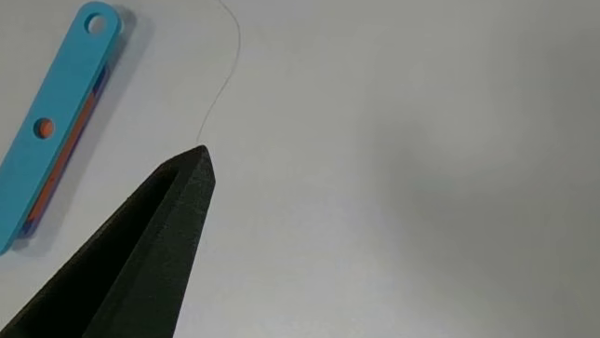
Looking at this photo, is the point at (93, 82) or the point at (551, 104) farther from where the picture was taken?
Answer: point at (93, 82)
